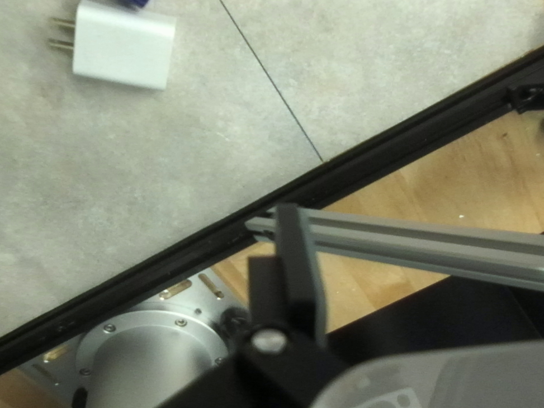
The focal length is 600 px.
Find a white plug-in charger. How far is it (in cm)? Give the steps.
Pixel: (123, 38)
Edges: (104, 79), (117, 8)
Size in the image = √((117 - 104)² + (79 - 8)²) = 72 px
Physical size ≈ 4.2 cm
Distance from the camera = focal length · physical size / size in the image = 600 · 4.2 / 72 = 35.0 cm
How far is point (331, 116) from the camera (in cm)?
38.8
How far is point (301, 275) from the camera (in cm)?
11.7
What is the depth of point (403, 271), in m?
0.471
